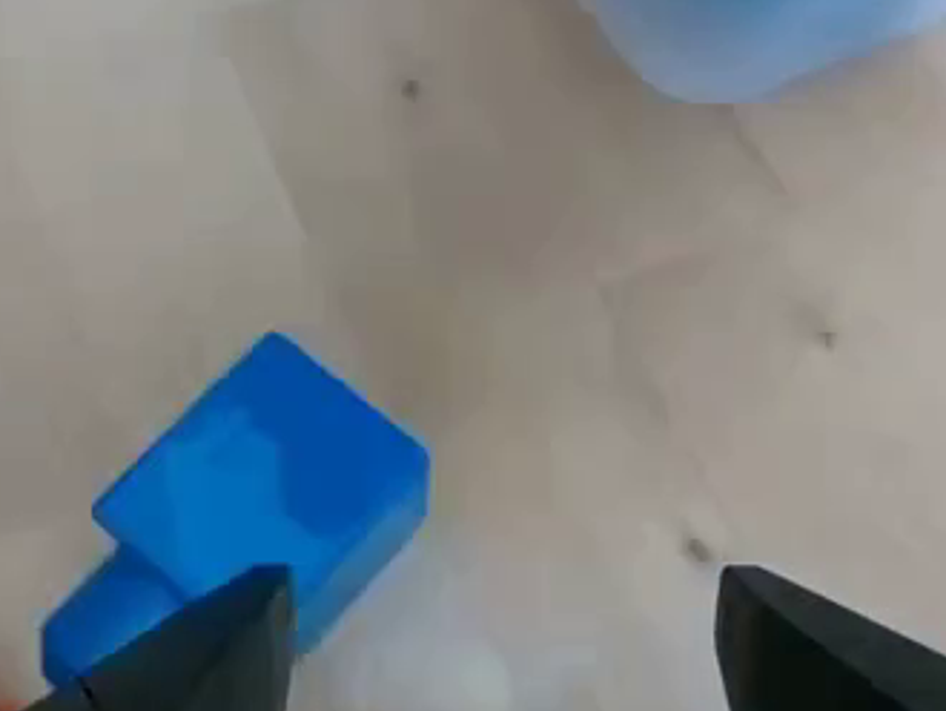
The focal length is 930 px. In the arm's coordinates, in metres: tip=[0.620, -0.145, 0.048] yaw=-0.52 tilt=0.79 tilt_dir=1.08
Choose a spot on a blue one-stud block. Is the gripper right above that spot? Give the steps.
Blue one-stud block: pixel (282, 477)
Spot straight below the gripper: (492, 665)
Gap right in the picture ≈ -0.029 m
Gap up in the picture ≈ 0.020 m
Picture right, in the arm's axes = (cos(yaw), sin(yaw)) = (cos(-0.52), sin(-0.52)) = (0.868, -0.497)
Picture up, in the arm's axes = (-sin(yaw), cos(yaw)) = (0.497, 0.868)
Move = gap right * picture right + gap up * picture up = -0.029 * (0.868, -0.497) + 0.020 * (0.497, 0.868) = (-0.015, 0.032) m
New position = tip + move = (0.620, -0.145) + (-0.015, 0.032) = (0.605, -0.113) m
Length of the move = sqrt((-0.015)^2 + 0.032^2) = 0.035 m
Lined up (within 0.02 m)? 0.035 >= 0.02, so no
